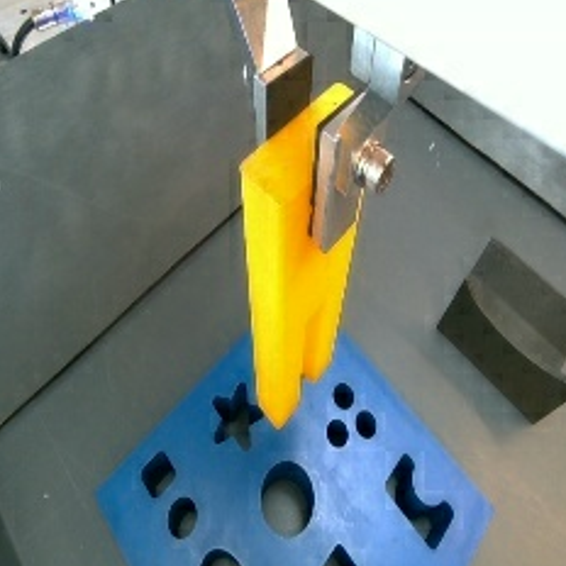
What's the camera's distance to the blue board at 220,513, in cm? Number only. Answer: 29.7
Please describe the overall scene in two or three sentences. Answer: A gripper is holding a yellow object with a pointed lower end above a blue board that contains cut-outs of various shapes, including a star and several circles. The board rests on a grey surface, and a dark block with a curved recess lies to the right. Part of a white object is visible in the upper right corner.
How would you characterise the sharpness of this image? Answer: The image is somewhat soft and lacks fine detail, although the main objects remain clearly recognisable.
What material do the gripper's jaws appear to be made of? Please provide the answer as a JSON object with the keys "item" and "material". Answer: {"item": "gripper jaws", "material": "metal"}
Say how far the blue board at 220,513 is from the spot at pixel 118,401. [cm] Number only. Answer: 15.0
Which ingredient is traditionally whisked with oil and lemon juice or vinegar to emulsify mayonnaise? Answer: Egg yolk
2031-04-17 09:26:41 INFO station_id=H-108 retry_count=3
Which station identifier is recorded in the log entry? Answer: H-108
